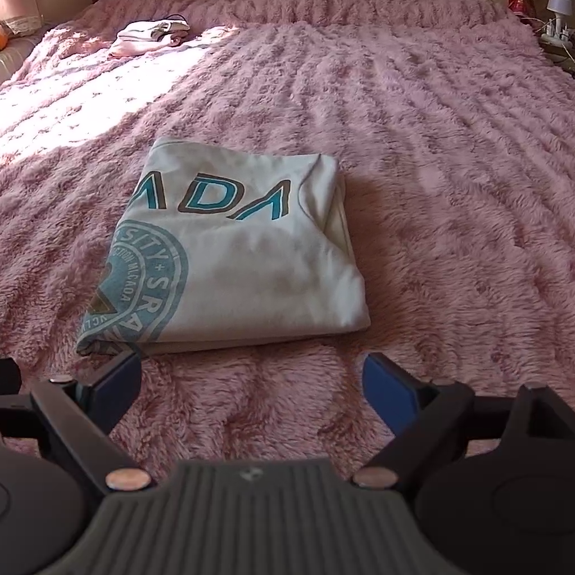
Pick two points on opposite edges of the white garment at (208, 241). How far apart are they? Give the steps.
Physical size ≈ 23.7 cm
Opposite edges: (109, 250), (347, 230)
Size in pixels = √((347 − 109)² + (250 − 230)²) = 239 px
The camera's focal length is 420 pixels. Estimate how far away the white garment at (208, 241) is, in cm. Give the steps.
Depth = focal length × physical size / size in pixels = 420 × 23.7 / 239 = 41.6 cm
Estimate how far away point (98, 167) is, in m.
0.616
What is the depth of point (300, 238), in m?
0.379
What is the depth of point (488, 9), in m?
1.266
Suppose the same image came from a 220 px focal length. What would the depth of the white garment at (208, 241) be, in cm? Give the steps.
Depth = focal length × physical size / size in pixels = 220 × 23.7 / 239 = 21.8 cm
